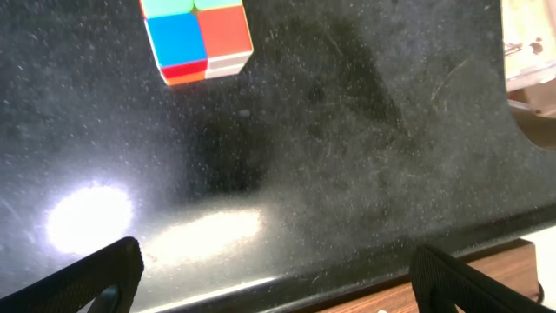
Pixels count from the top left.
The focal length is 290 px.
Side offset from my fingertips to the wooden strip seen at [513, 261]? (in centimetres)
right 21.1 centimetres
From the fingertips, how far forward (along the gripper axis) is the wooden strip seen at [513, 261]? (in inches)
approx. 4.4 inches
